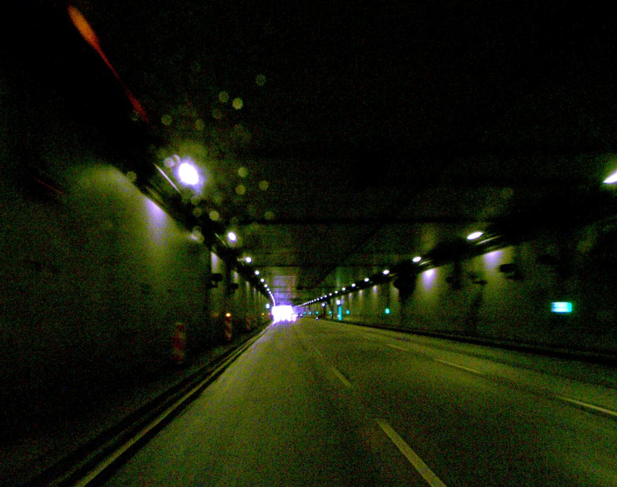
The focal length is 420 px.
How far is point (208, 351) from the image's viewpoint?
16.1 meters

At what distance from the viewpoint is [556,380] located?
29.8 ft

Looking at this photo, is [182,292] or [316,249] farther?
[316,249]

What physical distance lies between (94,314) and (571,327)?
14.3m

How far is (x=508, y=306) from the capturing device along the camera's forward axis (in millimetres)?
18183

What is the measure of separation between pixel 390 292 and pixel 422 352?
943 inches

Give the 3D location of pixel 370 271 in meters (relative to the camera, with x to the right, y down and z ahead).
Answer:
(5.46, 2.60, 38.80)

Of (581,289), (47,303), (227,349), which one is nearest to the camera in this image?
(47,303)

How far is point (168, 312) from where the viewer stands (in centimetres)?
1109

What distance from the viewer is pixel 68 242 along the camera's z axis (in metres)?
6.08

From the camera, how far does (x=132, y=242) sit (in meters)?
8.71

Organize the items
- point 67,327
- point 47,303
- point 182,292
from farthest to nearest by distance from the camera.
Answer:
point 182,292
point 67,327
point 47,303

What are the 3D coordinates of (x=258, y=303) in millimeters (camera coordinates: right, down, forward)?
(-5597, 6536, 45297)

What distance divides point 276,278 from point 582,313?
3173 cm

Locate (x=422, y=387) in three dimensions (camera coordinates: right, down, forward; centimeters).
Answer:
(232, 295, 846)

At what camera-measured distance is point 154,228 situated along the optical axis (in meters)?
10.3

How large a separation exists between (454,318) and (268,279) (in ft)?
83.3

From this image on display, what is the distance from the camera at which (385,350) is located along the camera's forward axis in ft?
53.0

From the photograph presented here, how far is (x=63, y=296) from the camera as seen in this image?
5870 millimetres

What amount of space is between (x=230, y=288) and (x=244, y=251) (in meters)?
2.34

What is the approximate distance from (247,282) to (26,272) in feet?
94.0

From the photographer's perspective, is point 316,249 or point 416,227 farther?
point 316,249

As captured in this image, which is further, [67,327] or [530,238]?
[530,238]
